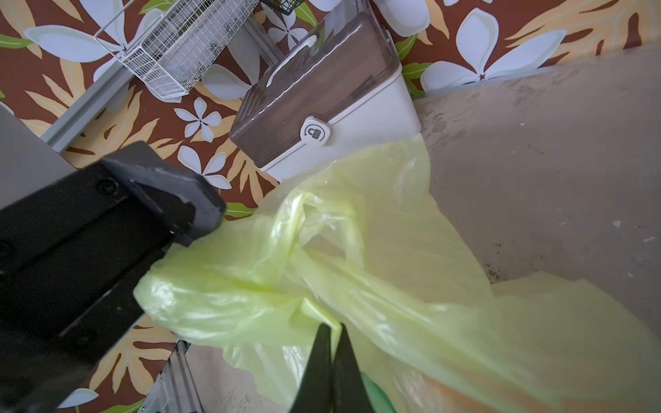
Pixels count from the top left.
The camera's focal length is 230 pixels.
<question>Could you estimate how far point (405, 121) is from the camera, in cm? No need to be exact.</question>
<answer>Depth: 41 cm.</answer>
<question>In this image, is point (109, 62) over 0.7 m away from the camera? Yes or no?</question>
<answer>no</answer>
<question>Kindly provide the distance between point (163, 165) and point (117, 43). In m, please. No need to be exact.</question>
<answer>roughly 0.57 m</answer>
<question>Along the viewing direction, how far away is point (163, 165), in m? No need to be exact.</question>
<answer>Its depth is about 0.10 m.</answer>
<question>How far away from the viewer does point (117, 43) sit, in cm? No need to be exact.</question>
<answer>Estimated at 45 cm.</answer>
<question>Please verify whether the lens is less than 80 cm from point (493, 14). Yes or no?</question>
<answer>yes</answer>
